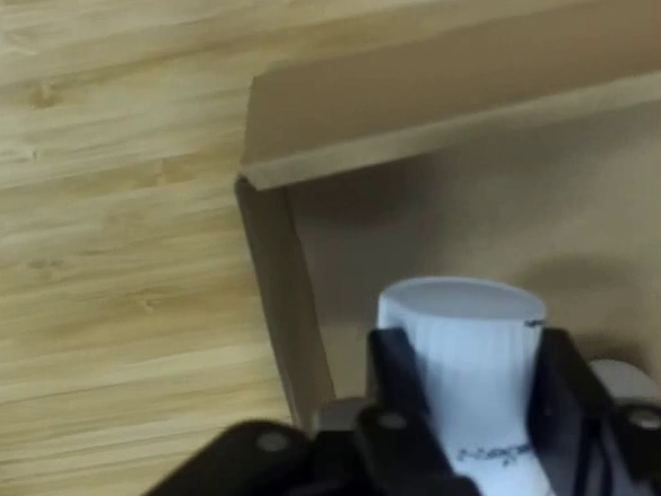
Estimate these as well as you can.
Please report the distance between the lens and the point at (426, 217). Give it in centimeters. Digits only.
24.2
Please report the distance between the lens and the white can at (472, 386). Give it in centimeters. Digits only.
15.6
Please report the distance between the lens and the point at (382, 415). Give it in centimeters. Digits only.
12.6
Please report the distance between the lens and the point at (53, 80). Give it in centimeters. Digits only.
22.3
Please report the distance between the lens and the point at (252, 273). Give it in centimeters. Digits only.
24.9
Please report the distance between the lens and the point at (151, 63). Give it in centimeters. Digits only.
22.2
